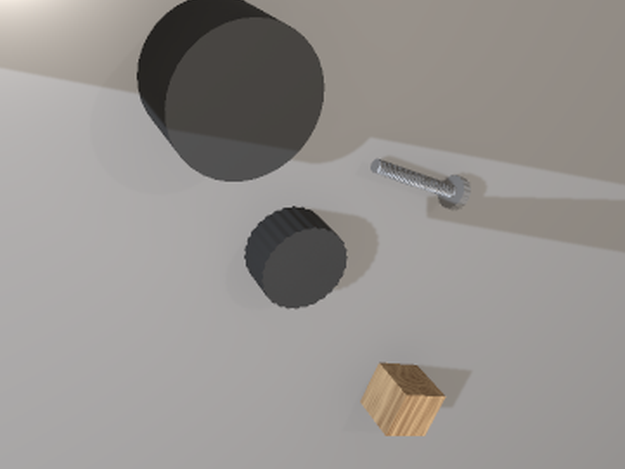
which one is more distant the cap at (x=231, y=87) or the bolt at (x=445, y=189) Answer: The bolt
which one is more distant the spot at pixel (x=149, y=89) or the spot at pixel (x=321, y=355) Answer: The spot at pixel (x=321, y=355)
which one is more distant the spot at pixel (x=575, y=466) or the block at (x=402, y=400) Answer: The spot at pixel (x=575, y=466)
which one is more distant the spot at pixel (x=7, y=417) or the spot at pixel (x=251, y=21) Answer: The spot at pixel (x=7, y=417)
